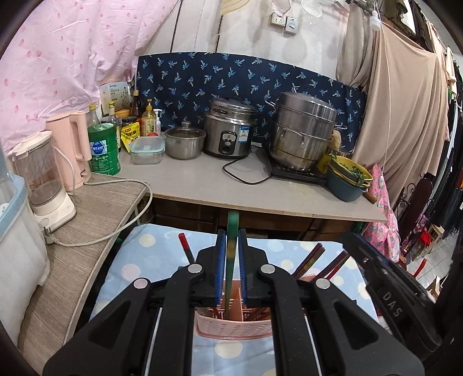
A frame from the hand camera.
Planning a pinch grasp on the small pot at x=183, y=142: how wide is it?
a: 36 cm b: 17 cm

b

Check which of the steamer pot at x=303, y=130 and the green can is farther from the camera.
a: the green can b: the steamer pot

b

